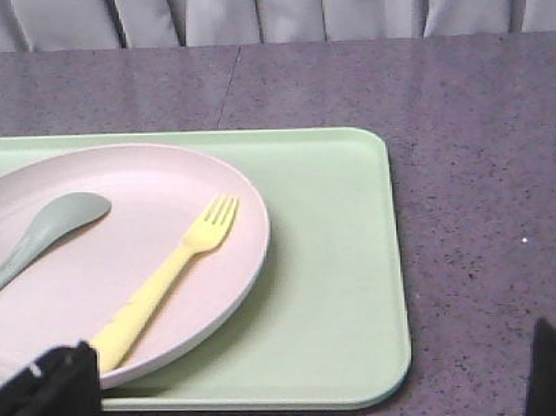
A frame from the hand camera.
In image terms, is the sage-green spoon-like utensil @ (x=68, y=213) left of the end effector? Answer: yes
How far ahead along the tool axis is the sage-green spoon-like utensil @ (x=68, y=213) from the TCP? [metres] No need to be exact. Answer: 0.33 m in the pointing direction.
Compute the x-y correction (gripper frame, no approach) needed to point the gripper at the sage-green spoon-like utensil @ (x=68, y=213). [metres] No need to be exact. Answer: Move the gripper 0.16 m left and 0.09 m down.
